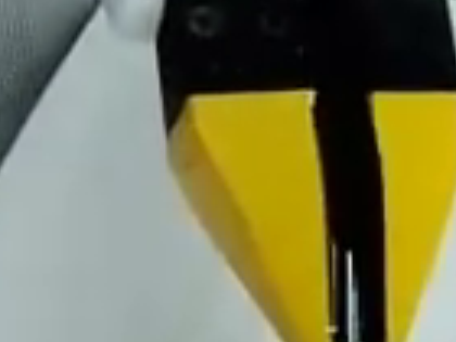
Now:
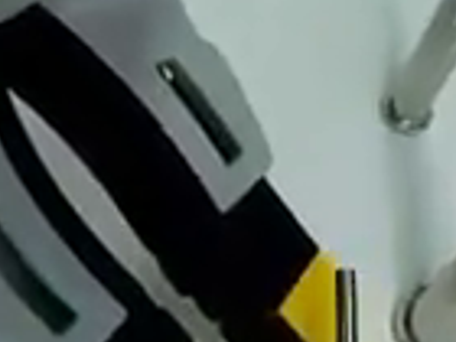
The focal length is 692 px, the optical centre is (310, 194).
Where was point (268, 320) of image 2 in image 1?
moved
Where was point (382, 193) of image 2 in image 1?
out of view
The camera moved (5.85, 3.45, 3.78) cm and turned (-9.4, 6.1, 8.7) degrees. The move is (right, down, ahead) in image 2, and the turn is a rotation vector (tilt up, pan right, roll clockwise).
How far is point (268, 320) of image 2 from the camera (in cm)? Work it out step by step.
Match in image 1: it moved, so can't triangulate
Depth by eye ≈ 14.5 cm
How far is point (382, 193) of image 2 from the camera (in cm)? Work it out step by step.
Match in image 1: out of view, so can't triangulate
Depth by eye ≈ 21.8 cm
